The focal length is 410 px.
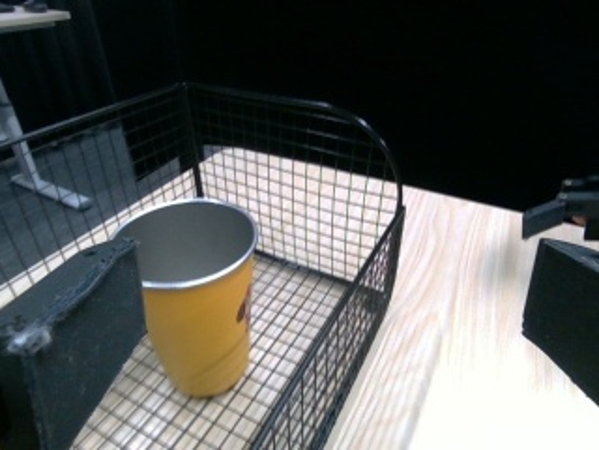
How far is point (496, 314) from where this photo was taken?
1.159 ft

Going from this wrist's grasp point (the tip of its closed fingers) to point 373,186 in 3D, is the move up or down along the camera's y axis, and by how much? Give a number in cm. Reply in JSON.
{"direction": "up", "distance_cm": 5.9}

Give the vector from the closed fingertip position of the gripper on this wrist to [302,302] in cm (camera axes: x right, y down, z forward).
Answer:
(-0.7, 6.1, 24.5)

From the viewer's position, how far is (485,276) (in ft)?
1.290

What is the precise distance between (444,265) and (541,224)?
96 mm

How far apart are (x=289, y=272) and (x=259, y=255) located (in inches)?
1.55

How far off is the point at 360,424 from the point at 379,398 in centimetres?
2.5

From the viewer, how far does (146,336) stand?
0.328 metres

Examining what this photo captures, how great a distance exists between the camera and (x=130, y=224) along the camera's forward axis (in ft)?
0.815

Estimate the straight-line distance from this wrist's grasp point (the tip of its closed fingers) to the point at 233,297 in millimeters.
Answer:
126

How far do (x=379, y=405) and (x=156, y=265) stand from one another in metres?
0.181

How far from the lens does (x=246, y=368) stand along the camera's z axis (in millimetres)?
296

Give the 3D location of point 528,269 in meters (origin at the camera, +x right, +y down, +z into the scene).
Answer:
(0.228, 0.044, 0.404)

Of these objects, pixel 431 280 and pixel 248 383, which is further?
pixel 431 280

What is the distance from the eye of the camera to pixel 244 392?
0.288m

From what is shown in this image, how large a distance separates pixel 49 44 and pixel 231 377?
2.381 m

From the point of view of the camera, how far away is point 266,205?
1.647ft

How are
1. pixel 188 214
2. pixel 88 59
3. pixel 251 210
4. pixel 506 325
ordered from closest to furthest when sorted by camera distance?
1. pixel 188 214
2. pixel 506 325
3. pixel 251 210
4. pixel 88 59

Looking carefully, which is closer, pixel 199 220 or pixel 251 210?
pixel 199 220

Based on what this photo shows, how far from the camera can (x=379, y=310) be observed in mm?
344

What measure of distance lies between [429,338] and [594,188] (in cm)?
19.4

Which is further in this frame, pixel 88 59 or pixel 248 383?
pixel 88 59

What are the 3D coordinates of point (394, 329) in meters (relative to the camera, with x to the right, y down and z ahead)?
(0.079, 0.087, 0.340)

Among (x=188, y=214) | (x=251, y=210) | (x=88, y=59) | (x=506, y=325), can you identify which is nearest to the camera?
(x=188, y=214)

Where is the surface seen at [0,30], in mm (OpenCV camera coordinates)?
(-961, -624, 1292)

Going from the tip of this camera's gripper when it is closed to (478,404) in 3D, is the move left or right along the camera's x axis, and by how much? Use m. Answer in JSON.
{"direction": "right", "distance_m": 0.116}

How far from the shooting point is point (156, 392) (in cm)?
28.6
